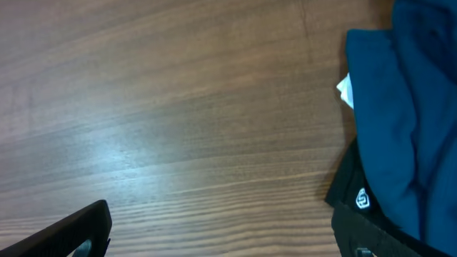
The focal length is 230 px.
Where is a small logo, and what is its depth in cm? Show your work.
Pixel: (360, 200)
Opposite edges: (363, 188), (363, 209)
Size in pixels = 209 - 188 = 21 px
Real size: about 2.1 cm
Distance from the camera = focal length * real size / size in pixels = 230 * 2.1 / 21 = 23.0 cm
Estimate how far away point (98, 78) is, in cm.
35.4
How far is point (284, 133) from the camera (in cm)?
27.2
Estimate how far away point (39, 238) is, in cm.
6.2
